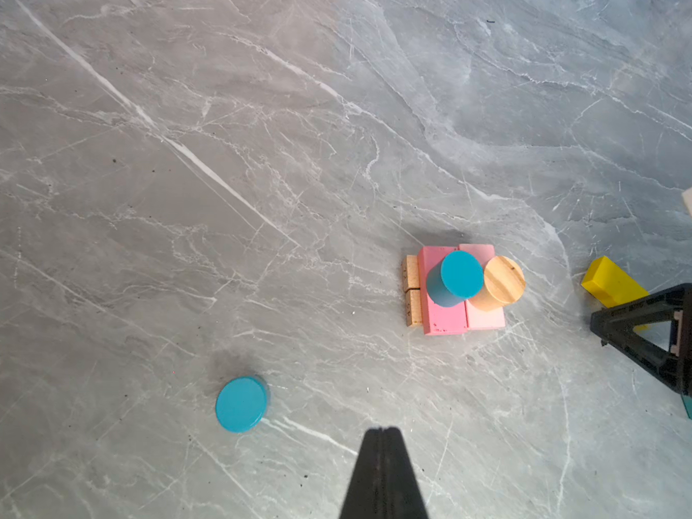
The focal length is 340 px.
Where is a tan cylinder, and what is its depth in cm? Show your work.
Location: (502, 291)
Edges: (484, 279), (520, 296)
Size in pixels = √((520 - 484)² + (296 - 279)²) = 40 px
Real size ≈ 2.6 cm
Depth = focal length × real size / size in pixels = 340 × 2.6 / 40 = 22.1 cm
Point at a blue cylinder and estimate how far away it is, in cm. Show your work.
Location: (454, 278)
Edges: (427, 292), (480, 265)
Size in pixels = √((480 - 427)² + (292 - 265)²) = 59 px
Real size ≈ 3.9 cm
Depth = focal length × real size / size in pixels = 340 × 3.9 / 59 = 22.5 cm
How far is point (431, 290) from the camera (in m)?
0.240
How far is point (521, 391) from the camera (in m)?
0.269
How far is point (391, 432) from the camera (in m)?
0.090
